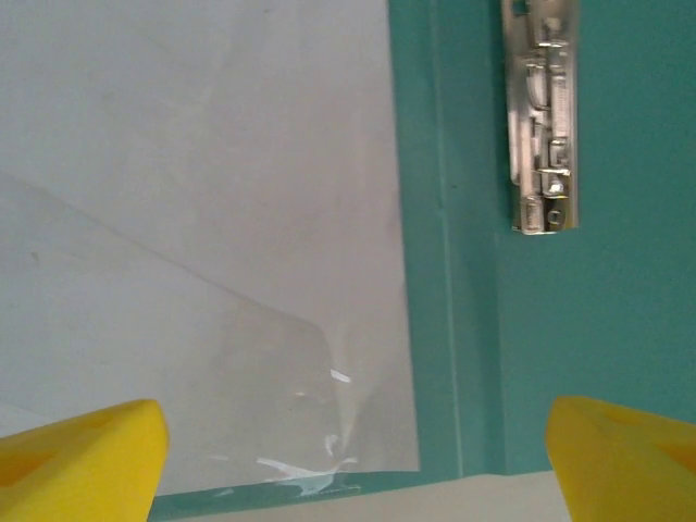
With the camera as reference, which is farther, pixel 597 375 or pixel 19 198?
pixel 597 375

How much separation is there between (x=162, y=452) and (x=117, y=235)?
0.320 feet

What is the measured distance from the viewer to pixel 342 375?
6.90 inches

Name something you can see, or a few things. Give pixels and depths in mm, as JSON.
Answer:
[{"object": "sheet", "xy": [197, 218], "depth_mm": 164}, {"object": "green card", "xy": [609, 327], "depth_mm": 185}]

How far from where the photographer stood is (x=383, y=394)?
17.8cm

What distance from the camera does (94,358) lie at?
0.541 feet

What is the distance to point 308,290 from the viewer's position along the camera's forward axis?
0.560ft

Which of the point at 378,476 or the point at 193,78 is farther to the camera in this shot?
the point at 378,476

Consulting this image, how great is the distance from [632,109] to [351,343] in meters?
0.152

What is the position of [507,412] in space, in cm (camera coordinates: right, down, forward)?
(6.9, 6.6, 18.5)

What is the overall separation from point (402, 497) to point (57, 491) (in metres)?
0.156

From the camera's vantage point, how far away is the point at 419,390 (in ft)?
0.589

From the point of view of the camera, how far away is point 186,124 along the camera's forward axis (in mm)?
160

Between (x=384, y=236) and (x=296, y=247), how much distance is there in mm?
35

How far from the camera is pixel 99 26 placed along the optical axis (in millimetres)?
154

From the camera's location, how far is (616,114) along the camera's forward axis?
0.176m

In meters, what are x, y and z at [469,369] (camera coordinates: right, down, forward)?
(0.051, 0.046, 0.181)
